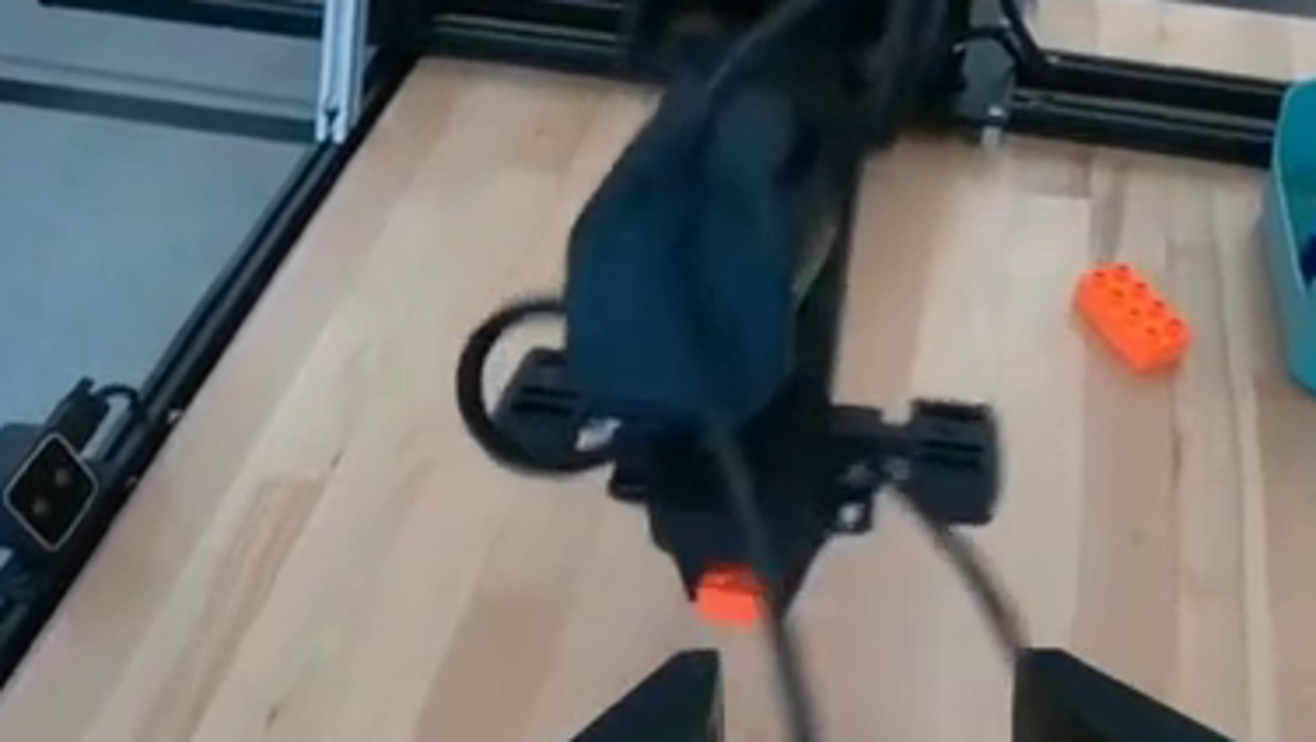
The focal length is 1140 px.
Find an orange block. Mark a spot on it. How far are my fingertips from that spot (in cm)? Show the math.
Where the fingertips would meet: at (887, 707), depth ≈ 10.9 cm
Orange block: at (1125, 313), depth ≈ 64.1 cm
Forward = object depth − fingertip depth = 64.1 − 10.9 = 53.2 cm
Right of the fingertips ≈ 18.6 cm
Down from the fingertips ≈ -13.1 cm
Straight-line distance = √(forward² + right² + down²) = √(53.2² + 18.6² + (-13.1)²) = 57.9 cm
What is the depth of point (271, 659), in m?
0.522
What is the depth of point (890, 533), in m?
0.570
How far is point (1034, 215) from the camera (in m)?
0.716
